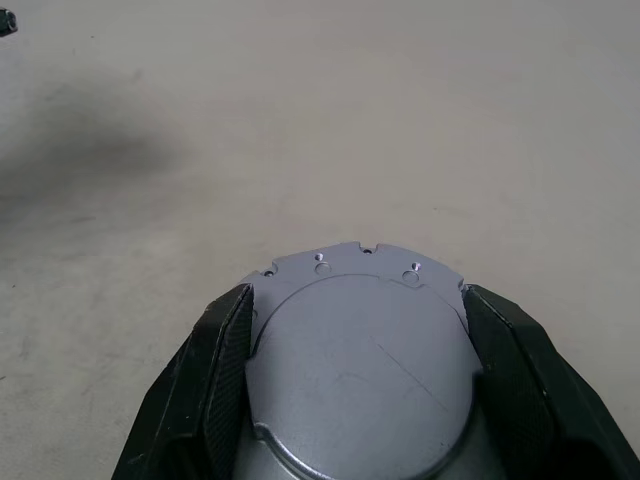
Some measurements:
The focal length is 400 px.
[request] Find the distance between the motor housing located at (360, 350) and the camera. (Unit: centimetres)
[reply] 9 centimetres
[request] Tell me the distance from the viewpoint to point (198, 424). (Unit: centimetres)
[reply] 6 centimetres
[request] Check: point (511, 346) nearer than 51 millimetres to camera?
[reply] no
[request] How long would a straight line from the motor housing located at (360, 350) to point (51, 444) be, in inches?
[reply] 3 inches
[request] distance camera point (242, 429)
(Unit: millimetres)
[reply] 83 millimetres
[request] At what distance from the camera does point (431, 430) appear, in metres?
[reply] 0.08 metres
